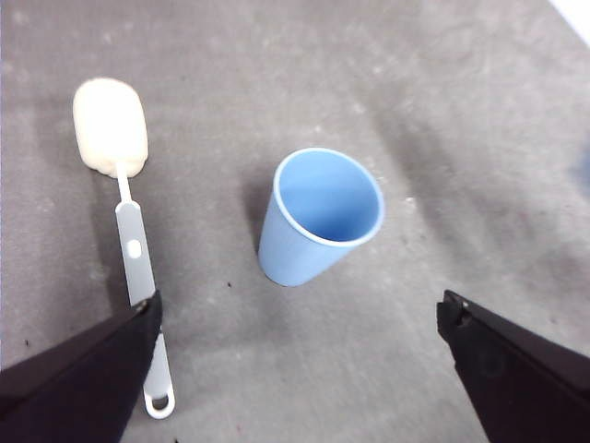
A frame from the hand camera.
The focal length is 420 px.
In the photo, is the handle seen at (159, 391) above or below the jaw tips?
below
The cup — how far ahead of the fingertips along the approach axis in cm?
22.9
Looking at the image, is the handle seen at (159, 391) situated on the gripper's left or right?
left
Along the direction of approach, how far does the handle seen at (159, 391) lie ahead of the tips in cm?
12.0
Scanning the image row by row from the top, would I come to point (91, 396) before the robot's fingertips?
no
